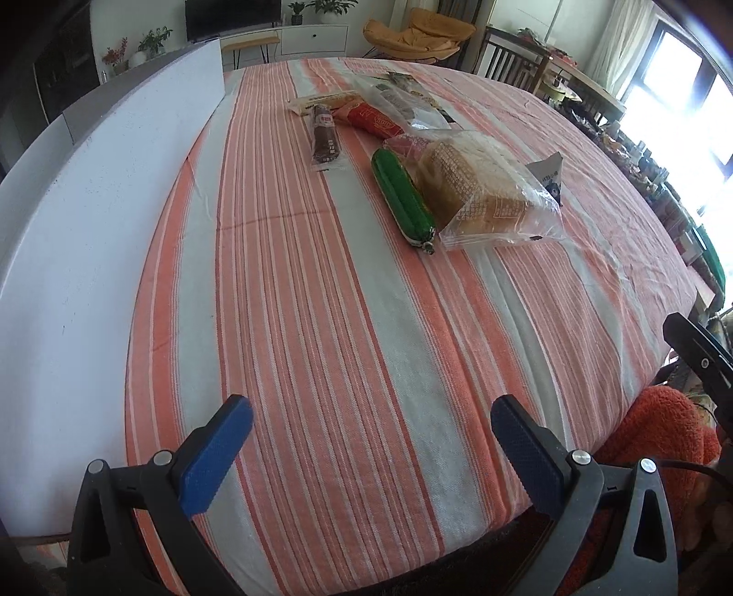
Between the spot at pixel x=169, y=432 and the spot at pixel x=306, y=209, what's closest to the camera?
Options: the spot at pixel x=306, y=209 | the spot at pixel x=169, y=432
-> the spot at pixel x=169, y=432
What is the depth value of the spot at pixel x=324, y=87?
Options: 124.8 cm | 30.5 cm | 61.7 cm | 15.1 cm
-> 30.5 cm
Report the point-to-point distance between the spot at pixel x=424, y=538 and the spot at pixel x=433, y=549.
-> 1.0 cm
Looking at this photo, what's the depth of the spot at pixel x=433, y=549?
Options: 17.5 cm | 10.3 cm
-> 10.3 cm
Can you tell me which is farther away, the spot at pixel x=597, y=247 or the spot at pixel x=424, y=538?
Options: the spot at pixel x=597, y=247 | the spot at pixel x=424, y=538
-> the spot at pixel x=597, y=247
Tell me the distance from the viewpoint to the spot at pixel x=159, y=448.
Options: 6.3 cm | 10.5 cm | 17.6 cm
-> 10.5 cm
